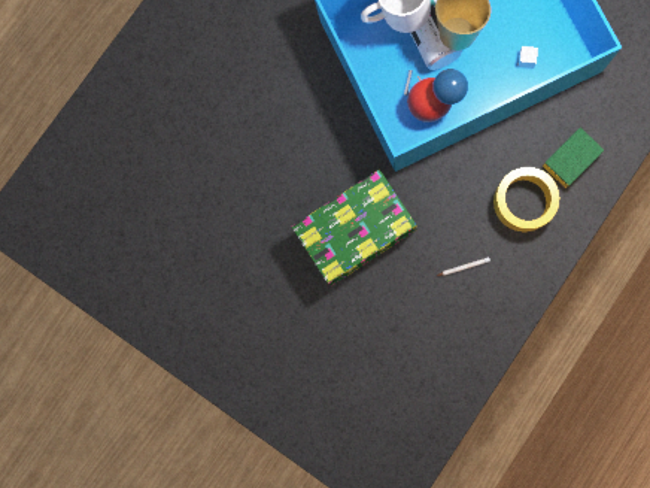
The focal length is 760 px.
Looking through the camera, the cup near (x=461, y=15) is about 4.1 ft away.
In camera coordinates, pixel (x=376, y=26) has a depth of 4.4 ft.
From where the picture was taken, the box near (x=355, y=227) is about 4.0 ft away.
The camera is separated from pixel (x=395, y=148) by 4.3 ft.
Pixel (x=625, y=215) is at a depth of 6.7 ft.
The cup near (x=461, y=15) and the box near (x=355, y=227) are 1.3 ft apart.
The camera's distance to pixel (x=559, y=38) comes out to 4.2 ft.
